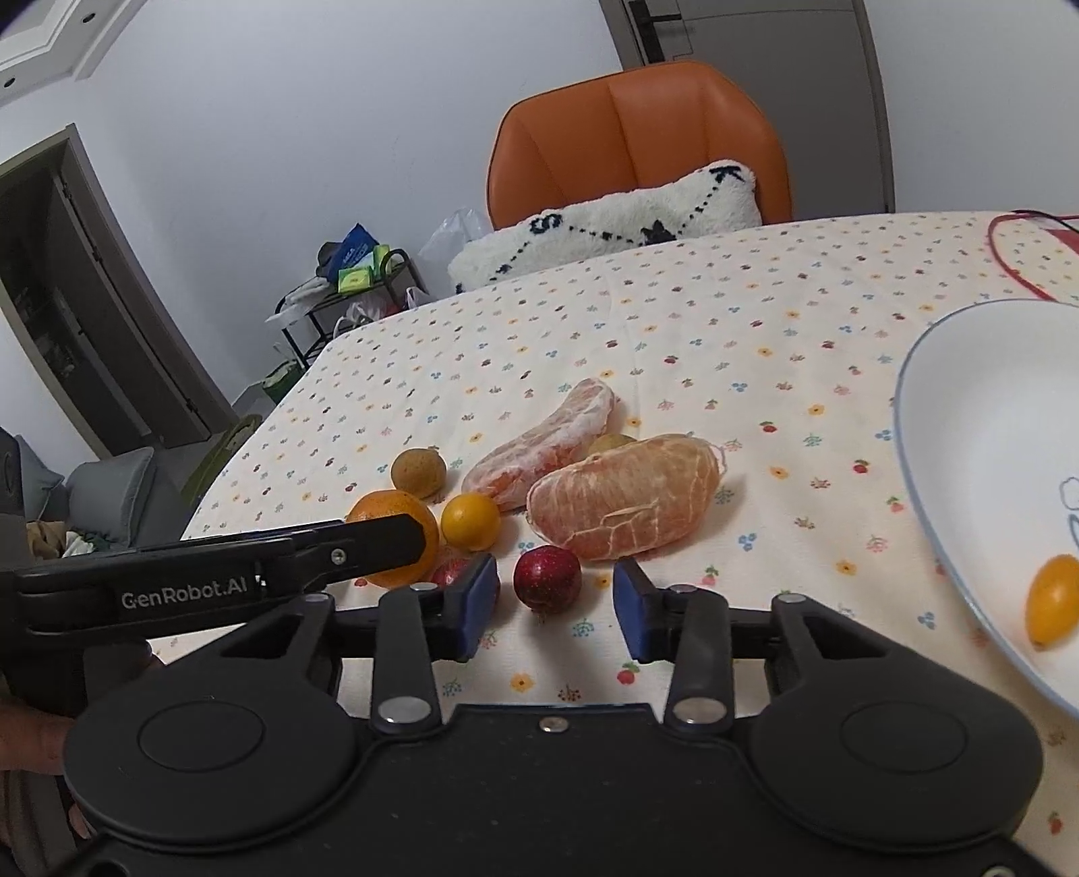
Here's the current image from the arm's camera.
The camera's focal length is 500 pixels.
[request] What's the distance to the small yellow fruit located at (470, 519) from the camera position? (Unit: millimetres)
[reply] 200
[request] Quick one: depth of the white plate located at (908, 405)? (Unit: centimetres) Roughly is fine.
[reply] 14
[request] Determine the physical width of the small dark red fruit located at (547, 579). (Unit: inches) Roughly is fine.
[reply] 1
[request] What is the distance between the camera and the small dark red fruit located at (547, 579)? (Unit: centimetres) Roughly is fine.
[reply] 17
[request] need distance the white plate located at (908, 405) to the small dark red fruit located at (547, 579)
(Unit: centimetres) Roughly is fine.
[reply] 14
